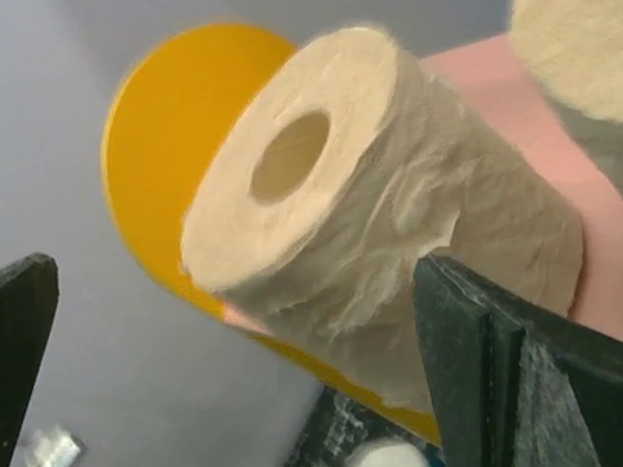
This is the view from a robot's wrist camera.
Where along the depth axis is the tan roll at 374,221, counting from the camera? 0.167 metres
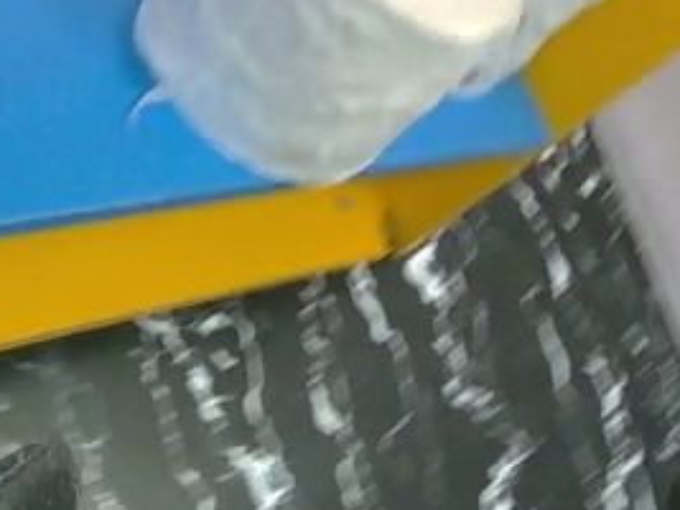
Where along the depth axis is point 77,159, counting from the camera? 0.354 metres
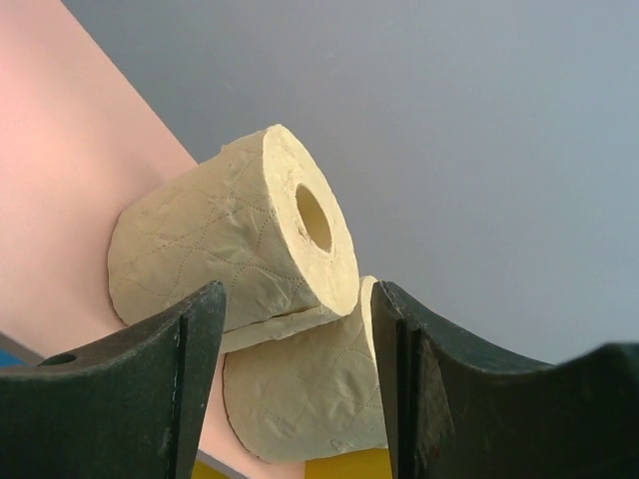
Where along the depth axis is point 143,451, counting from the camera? 0.080 metres
